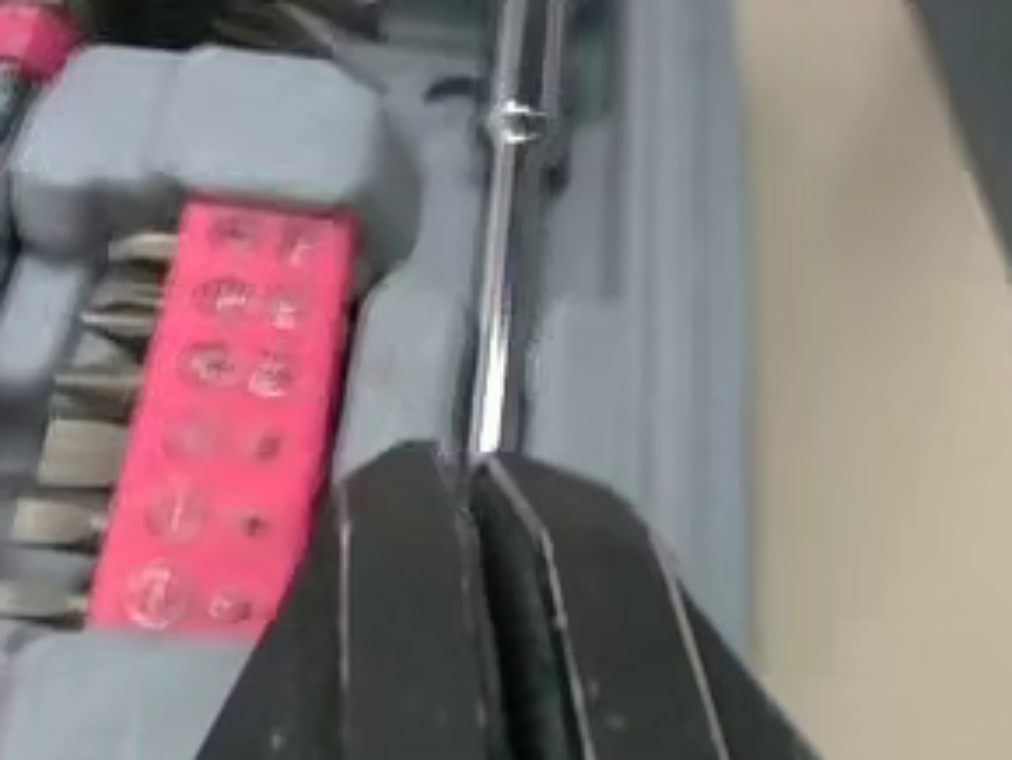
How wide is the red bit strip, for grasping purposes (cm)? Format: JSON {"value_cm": 1.8}
